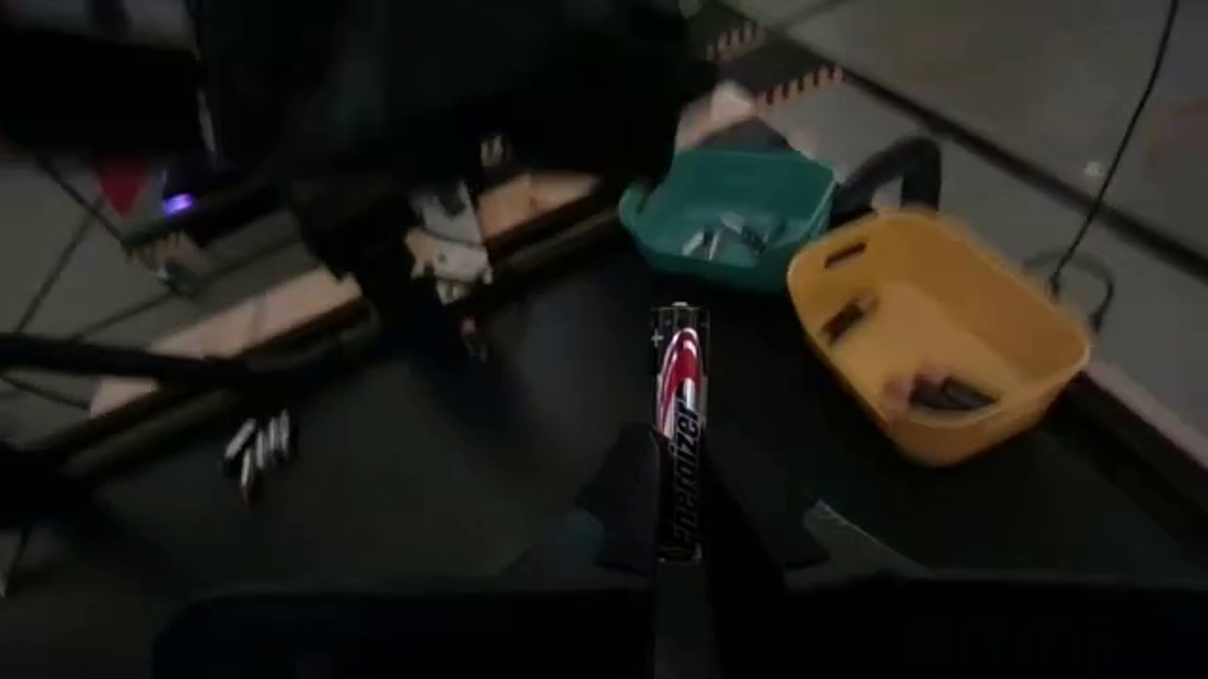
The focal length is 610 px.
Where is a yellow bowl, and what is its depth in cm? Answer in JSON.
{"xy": [935, 331], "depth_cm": 39.5}
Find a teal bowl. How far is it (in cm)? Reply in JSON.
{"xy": [738, 208], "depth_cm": 53.0}
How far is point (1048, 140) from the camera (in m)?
1.75
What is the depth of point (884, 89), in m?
2.16
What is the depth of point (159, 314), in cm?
236.5
